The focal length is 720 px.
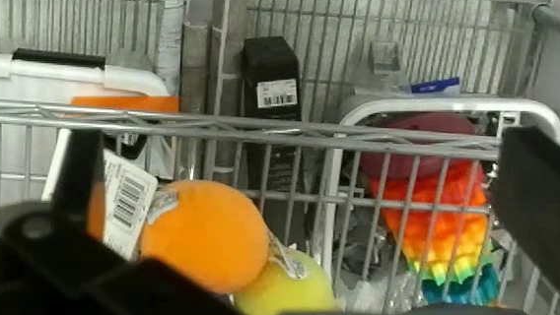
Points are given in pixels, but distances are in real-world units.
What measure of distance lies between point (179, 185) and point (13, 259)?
1.151 ft

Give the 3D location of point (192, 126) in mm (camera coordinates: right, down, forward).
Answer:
(-58, -20, 476)

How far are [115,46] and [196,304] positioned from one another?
1022 millimetres

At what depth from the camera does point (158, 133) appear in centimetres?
46.0

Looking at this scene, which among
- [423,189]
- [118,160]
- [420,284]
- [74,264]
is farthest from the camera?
[420,284]

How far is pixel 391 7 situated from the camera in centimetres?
110.5

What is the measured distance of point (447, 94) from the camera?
103.2 cm

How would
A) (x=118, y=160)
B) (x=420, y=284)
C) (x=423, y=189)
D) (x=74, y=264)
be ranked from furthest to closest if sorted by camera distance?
(x=420, y=284) → (x=423, y=189) → (x=118, y=160) → (x=74, y=264)

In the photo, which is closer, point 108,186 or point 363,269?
point 108,186

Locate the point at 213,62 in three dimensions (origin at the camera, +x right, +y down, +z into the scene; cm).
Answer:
(-9.6, -13.7, 103.4)

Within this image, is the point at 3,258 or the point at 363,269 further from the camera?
the point at 363,269

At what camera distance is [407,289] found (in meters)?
1.03

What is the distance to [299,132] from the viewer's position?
0.49m

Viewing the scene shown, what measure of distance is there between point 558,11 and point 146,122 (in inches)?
30.75

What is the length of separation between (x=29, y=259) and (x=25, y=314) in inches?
0.41

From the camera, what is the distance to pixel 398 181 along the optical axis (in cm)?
90.7

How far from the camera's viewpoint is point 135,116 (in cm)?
48.1

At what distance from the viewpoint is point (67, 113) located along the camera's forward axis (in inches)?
18.77

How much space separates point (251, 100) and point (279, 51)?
0.08 metres

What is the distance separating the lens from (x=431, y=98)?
38.95 inches

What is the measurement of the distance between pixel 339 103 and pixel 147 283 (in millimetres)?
1048

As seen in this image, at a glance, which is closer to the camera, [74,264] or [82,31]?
[74,264]

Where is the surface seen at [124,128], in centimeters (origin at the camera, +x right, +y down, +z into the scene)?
(-10.1, -1.9, 46.3)
